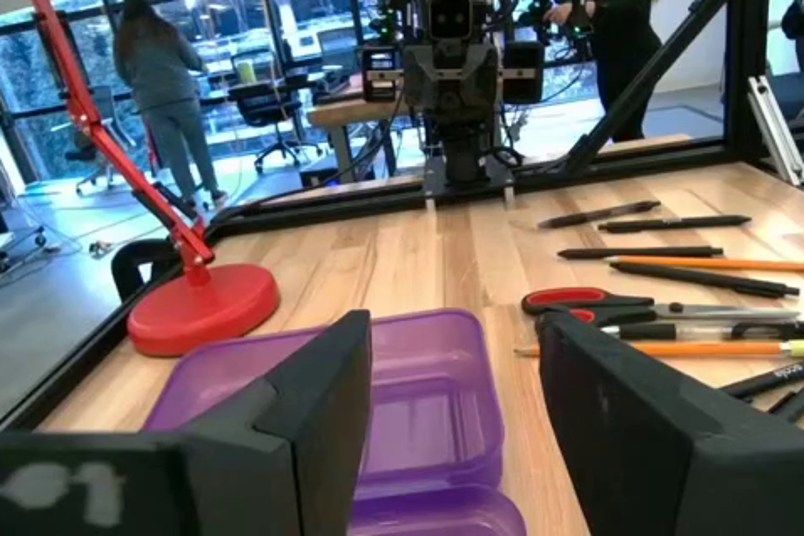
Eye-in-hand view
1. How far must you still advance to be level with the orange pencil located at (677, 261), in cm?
35.7
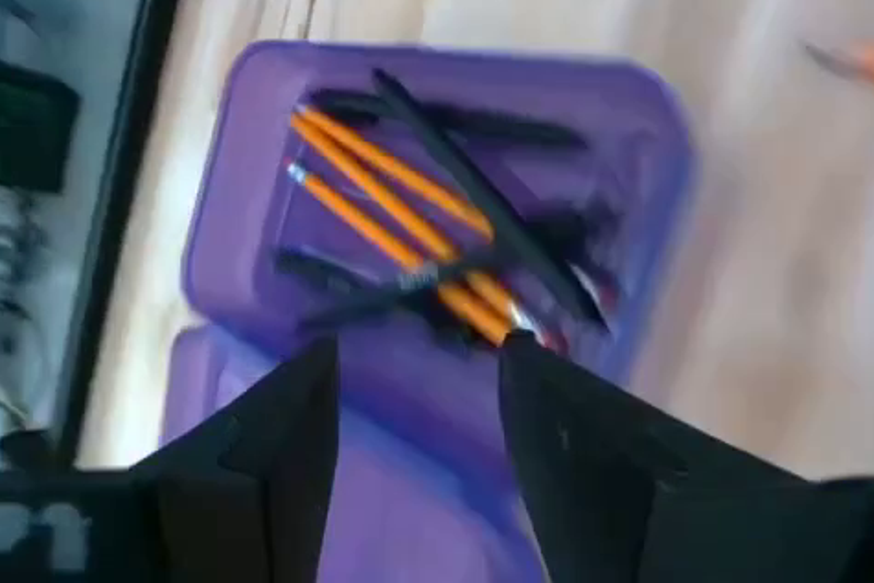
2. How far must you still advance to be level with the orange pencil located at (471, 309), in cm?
10.8
